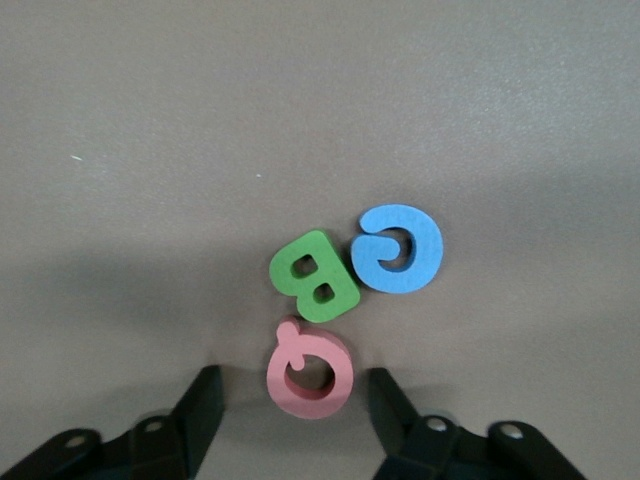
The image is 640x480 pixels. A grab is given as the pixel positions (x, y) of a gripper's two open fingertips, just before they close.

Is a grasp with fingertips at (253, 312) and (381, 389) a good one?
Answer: Yes

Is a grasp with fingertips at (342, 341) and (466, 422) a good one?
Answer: No

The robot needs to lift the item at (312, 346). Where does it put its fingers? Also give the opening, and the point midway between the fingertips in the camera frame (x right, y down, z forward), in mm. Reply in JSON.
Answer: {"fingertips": [[246, 243], [373, 325]], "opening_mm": 56, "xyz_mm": [-4, 16, 144]}

